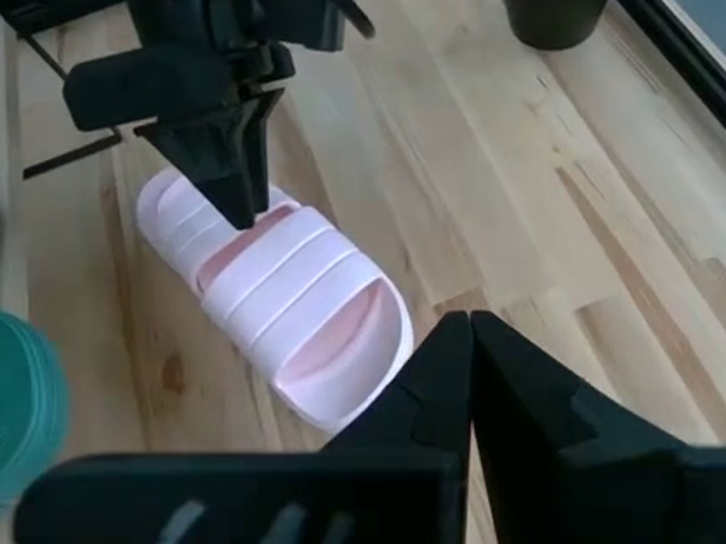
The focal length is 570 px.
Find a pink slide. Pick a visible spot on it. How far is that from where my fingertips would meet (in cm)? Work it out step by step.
Where the fingertips would meet: pixel (477, 335), depth ≈ 10.9 cm
Pink slide: pixel (308, 306), depth ≈ 34.0 cm
Ahead = object depth - fingertip depth = 34.0 - 10.9 = 23.1 cm
Right of the fingertips ≈ -7.9 cm
Down from the fingertips ≈ 2.2 cm
Total distance = √(ahead² + right² + down²) = √(23.1² + (-7.9)² + 2.2²) = 24.5 cm
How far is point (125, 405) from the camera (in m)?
0.419
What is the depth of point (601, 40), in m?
0.529
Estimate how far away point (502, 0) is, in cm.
52.3
